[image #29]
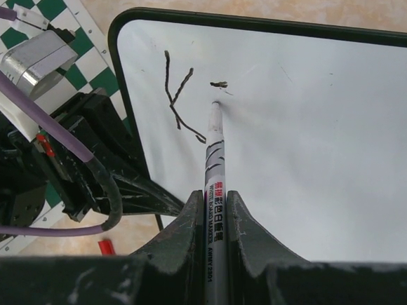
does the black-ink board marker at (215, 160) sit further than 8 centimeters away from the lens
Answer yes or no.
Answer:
Yes.
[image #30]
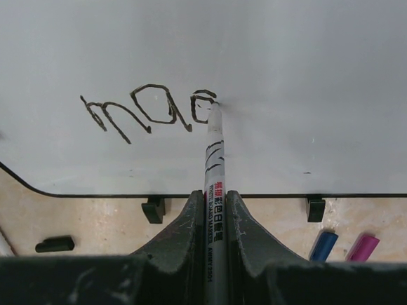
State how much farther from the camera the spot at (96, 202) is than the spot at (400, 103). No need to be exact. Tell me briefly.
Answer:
Estimated 16 centimeters.
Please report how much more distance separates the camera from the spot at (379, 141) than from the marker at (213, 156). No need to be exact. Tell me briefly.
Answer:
Something like 4 centimeters.
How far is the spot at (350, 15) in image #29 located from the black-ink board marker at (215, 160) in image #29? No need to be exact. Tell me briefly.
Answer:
They're about 32 centimeters apart.
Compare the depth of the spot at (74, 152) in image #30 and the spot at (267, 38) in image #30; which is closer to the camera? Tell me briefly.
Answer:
The spot at (267, 38) in image #30 is closer.
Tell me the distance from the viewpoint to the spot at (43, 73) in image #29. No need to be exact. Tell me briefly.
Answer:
Maybe 19 centimeters.
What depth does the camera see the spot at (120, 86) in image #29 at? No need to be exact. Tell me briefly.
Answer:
About 21 centimeters.
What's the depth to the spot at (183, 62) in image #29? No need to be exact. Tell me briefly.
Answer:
Its depth is about 18 centimeters.
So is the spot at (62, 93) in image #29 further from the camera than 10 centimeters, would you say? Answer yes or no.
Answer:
Yes.
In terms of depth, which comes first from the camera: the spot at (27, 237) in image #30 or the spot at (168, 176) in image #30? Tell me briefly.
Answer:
Pretty sure it's the spot at (168, 176) in image #30.
